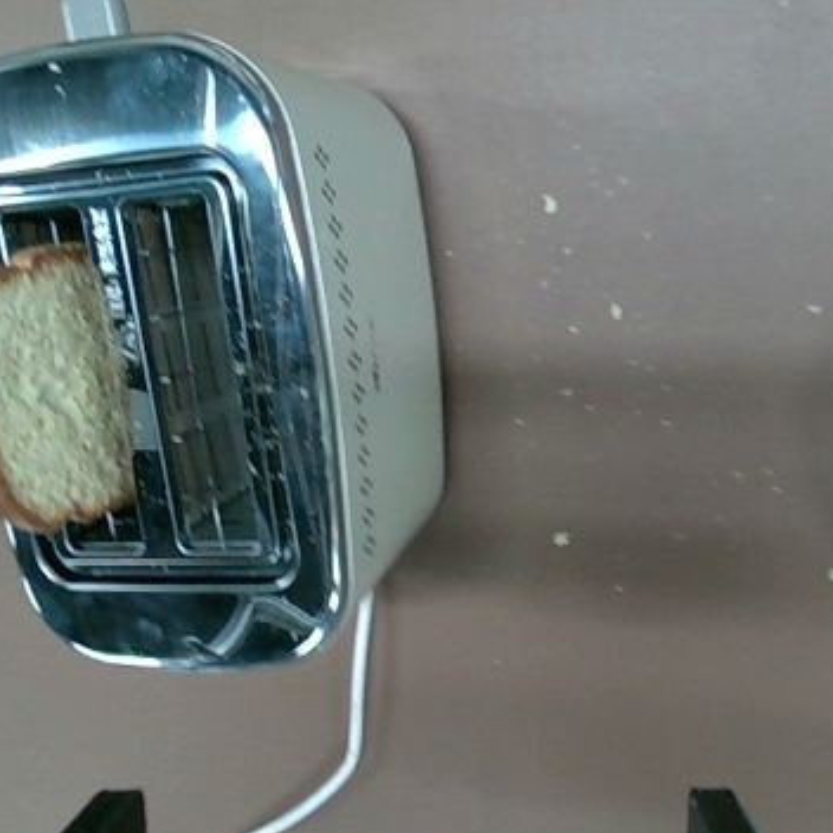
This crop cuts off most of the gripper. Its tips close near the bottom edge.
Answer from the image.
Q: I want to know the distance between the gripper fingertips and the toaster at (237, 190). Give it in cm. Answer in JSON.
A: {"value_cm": 23.6}
